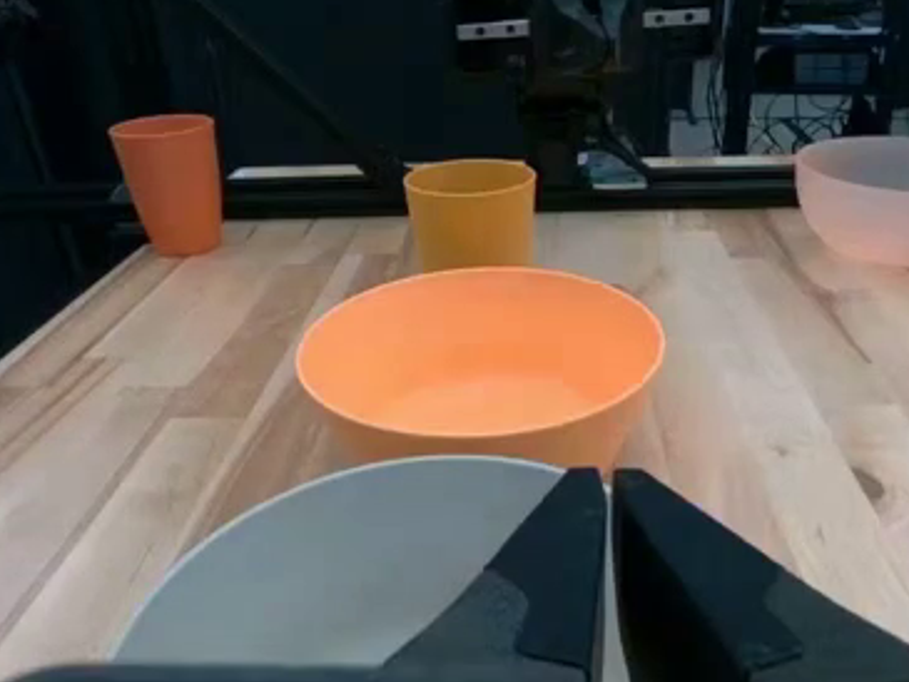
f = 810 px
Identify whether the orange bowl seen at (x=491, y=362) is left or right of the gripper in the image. left
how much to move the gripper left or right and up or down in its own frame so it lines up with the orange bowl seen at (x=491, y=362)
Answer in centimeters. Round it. left 3 cm, down 10 cm
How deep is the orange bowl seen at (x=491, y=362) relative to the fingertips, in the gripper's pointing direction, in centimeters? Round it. 33 cm
